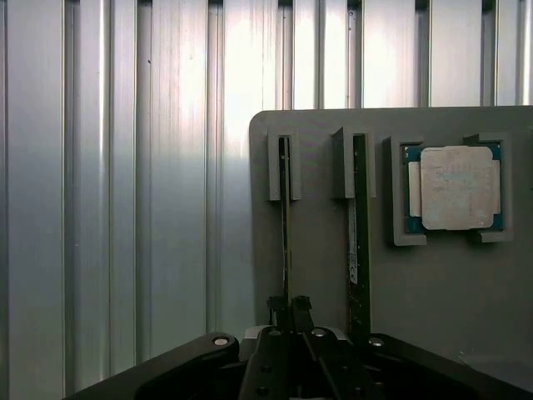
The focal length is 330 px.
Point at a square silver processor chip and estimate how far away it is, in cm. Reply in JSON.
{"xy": [460, 175], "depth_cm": 16.8}
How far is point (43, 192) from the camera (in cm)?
18.2
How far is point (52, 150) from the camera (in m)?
0.18
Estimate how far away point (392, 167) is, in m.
0.17
